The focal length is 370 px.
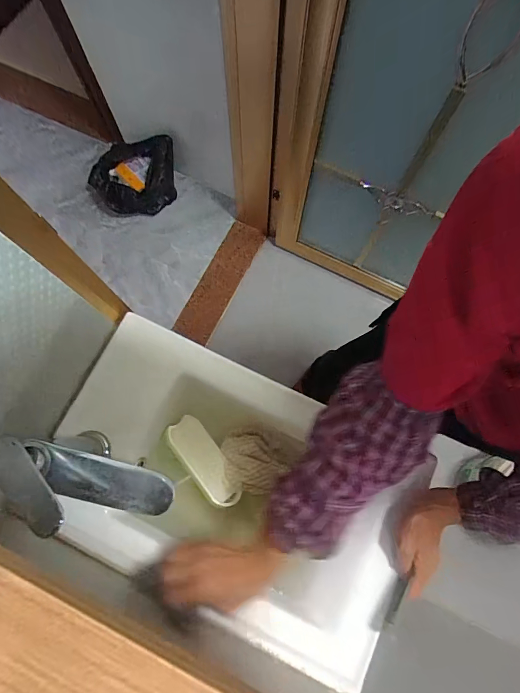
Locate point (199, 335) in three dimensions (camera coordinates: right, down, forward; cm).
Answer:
(-21.6, -4.1, 130.1)

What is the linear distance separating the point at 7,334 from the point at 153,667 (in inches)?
12.35

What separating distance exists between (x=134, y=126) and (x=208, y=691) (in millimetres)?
1383

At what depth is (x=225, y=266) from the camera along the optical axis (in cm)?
133.4

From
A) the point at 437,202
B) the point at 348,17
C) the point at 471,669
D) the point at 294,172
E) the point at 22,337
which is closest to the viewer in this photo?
the point at 22,337

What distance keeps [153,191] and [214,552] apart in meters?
1.242

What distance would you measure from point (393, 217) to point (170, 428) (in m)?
0.810

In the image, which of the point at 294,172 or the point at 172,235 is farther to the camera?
the point at 172,235

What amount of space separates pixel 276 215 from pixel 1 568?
1226 millimetres

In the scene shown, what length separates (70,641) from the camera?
168mm

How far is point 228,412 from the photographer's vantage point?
56.0 cm

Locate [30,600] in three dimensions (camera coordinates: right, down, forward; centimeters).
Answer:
(-10.8, 12.0, 17.3)

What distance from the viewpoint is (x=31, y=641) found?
0.552 ft

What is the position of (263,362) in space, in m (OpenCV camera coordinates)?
(0.012, 0.058, 1.320)

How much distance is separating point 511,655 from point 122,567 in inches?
54.65

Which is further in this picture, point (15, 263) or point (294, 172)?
point (294, 172)

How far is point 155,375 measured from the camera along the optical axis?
21.11 inches

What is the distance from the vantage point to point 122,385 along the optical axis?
20.67 inches

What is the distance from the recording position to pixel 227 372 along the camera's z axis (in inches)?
21.07

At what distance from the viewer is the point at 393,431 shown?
1.082 feet

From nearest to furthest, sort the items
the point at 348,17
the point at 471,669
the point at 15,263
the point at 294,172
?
the point at 15,263, the point at 348,17, the point at 294,172, the point at 471,669

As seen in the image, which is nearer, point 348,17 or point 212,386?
point 212,386

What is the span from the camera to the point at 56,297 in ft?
1.297
